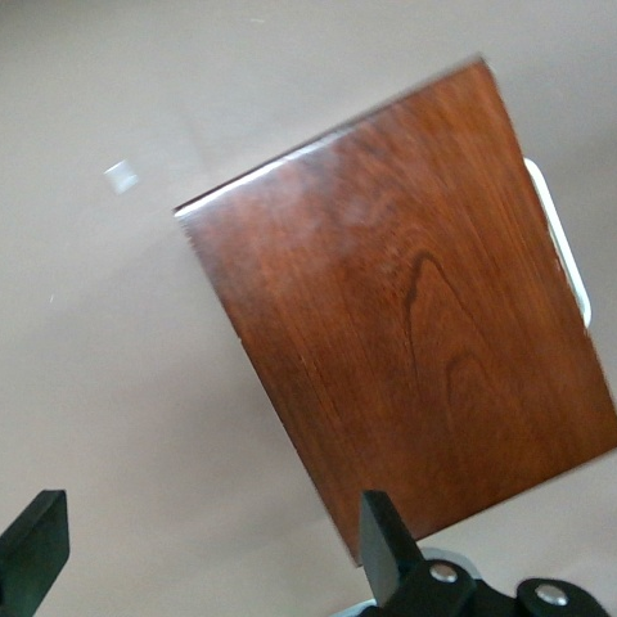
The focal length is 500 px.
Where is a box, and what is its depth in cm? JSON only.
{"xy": [409, 296], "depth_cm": 39.0}
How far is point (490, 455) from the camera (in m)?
0.416
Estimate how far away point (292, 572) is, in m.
0.665
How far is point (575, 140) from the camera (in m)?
0.572
